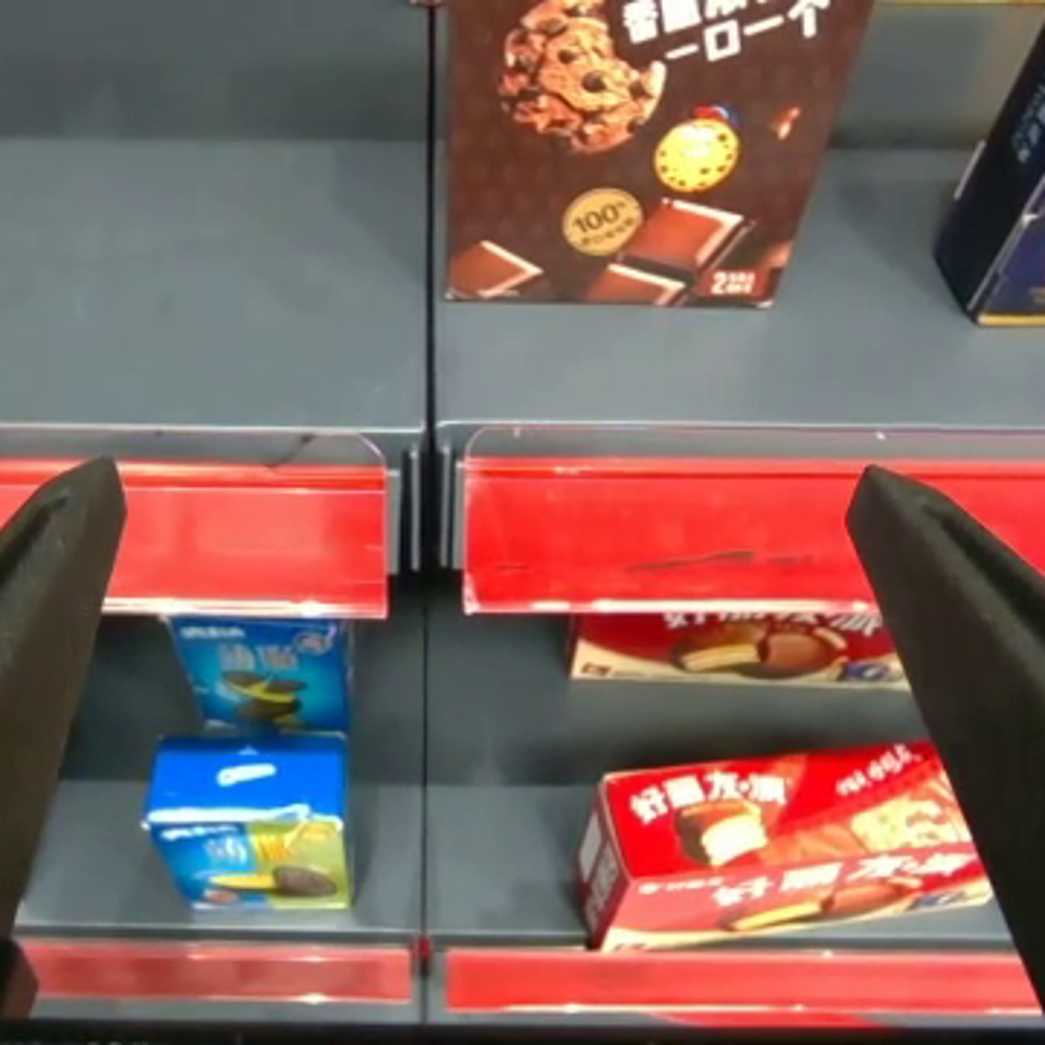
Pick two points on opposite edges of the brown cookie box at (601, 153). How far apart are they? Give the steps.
Real span: about 9.4 cm
Edges: (439, 153), (822, 153)
Span in pixels = 822 - 439 = 383 px
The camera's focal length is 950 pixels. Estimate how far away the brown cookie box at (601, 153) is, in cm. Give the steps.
Depth = focal length * real span / span in pixels = 950 * 9.4 / 383 = 23.3 cm
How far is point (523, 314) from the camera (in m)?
0.27
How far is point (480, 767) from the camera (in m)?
0.64
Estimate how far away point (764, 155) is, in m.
0.23
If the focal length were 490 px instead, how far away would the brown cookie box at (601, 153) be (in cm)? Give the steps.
Depth = focal length * real span / span in pixels = 490 * 9.4 / 383 = 12.0 cm
